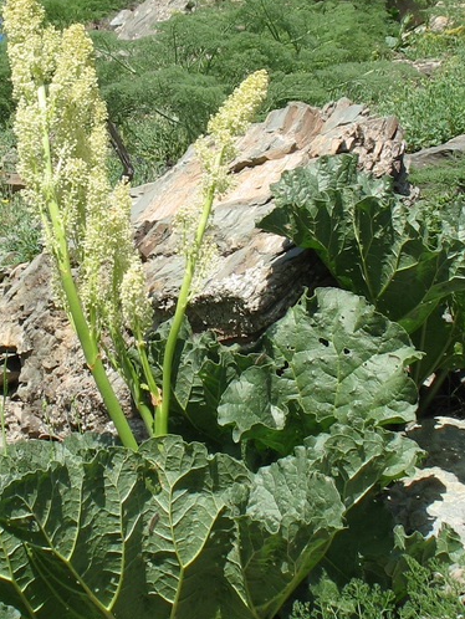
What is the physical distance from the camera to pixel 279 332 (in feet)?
11.6

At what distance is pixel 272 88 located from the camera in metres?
8.91

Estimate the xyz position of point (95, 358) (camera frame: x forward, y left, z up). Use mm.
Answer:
(3228, 465, -165)

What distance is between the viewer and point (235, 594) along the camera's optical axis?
2.76m

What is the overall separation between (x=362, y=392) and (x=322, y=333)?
10.2 inches

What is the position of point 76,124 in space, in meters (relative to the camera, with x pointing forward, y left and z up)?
(3.29, 0.54, 0.64)

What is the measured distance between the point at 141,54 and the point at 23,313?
6.63 metres

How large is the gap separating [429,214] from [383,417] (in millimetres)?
1194

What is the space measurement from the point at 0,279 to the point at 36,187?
3366 mm

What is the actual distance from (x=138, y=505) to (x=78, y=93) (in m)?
1.43

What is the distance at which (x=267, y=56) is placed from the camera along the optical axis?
10.4m

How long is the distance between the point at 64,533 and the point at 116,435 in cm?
121

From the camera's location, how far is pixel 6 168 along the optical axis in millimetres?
9844

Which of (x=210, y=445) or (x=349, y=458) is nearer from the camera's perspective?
(x=349, y=458)

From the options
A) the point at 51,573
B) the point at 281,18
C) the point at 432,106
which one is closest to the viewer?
the point at 51,573

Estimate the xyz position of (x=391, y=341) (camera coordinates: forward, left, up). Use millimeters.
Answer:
(3497, -551, -109)

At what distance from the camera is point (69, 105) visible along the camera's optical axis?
3.26 metres

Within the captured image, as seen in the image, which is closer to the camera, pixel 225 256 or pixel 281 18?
pixel 225 256

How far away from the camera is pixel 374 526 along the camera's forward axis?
3.04 meters

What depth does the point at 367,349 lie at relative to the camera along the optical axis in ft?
11.4

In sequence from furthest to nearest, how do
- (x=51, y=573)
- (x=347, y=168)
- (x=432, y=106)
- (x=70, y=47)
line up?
(x=432, y=106)
(x=347, y=168)
(x=70, y=47)
(x=51, y=573)

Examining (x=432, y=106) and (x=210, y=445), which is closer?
(x=210, y=445)

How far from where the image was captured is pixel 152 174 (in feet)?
28.4
